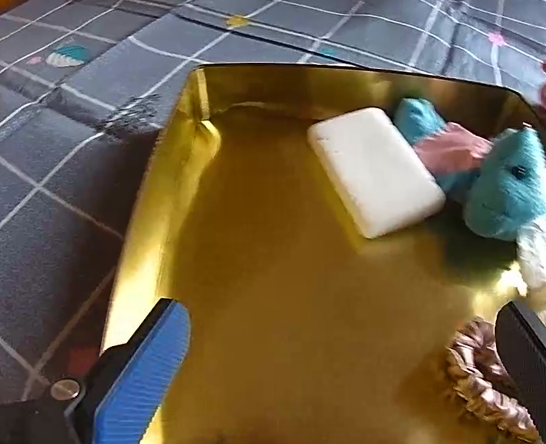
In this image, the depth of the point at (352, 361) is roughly 20.6 cm.
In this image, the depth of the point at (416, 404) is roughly 18.9 cm.
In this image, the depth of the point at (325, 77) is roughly 31.2 cm.
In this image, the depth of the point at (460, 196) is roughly 25.0 cm.
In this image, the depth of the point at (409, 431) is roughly 18.0 cm.
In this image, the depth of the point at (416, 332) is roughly 21.5 cm.
